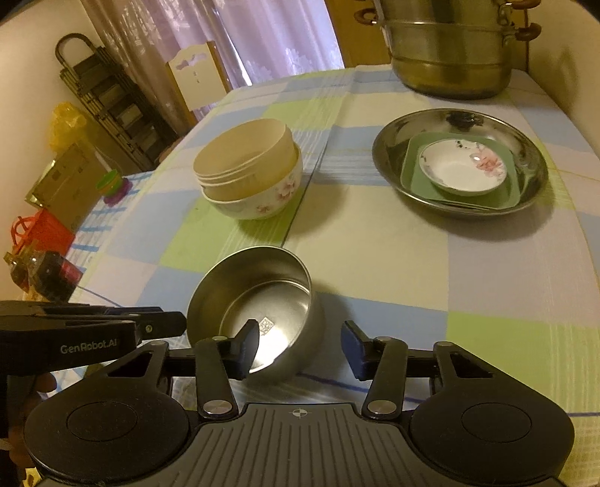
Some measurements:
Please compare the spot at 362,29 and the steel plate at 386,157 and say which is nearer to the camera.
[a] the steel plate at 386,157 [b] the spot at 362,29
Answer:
a
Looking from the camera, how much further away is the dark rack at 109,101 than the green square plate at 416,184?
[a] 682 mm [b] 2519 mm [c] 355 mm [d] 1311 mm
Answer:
d
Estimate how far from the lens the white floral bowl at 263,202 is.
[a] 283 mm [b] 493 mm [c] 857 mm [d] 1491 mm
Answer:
a
